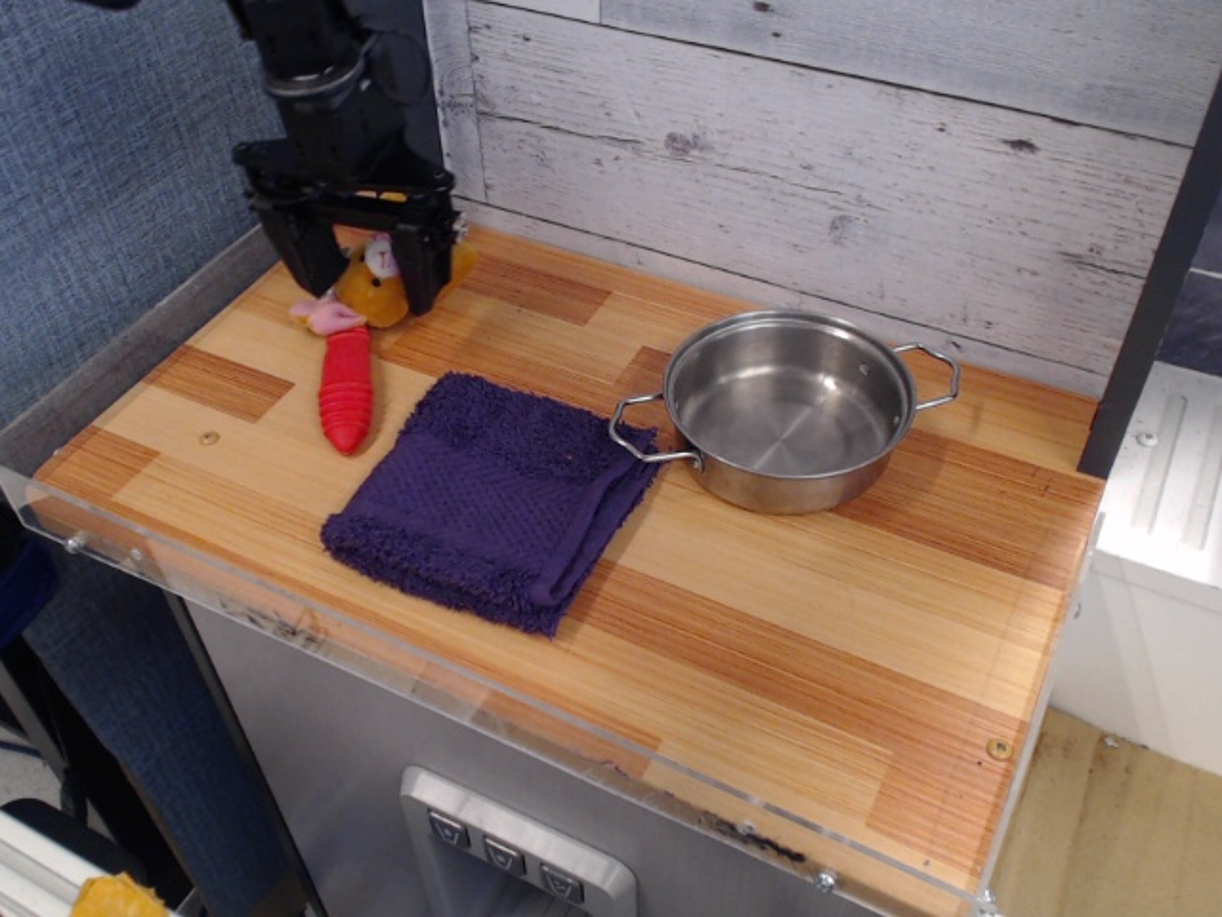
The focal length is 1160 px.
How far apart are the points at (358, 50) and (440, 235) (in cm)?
7.8
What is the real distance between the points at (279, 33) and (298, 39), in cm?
0.7
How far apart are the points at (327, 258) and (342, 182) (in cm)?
7.1
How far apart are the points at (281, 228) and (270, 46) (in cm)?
9.0
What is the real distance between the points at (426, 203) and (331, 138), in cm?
4.5
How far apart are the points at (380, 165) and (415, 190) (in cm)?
2.4
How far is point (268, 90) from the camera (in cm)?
43.5
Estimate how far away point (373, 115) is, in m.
0.47
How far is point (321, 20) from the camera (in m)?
0.42
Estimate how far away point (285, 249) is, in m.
0.51
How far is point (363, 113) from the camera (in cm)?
45.9
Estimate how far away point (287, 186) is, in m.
0.50
